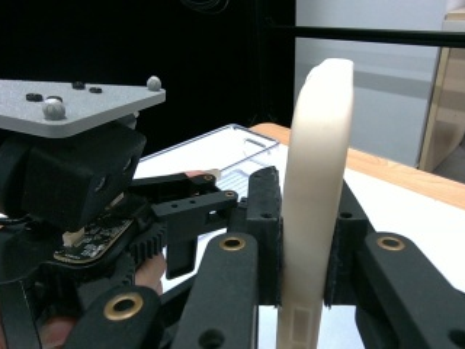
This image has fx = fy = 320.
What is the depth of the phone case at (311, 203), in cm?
7.8
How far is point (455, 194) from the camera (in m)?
0.431
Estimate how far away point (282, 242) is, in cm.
8.1
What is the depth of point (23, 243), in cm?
11.9
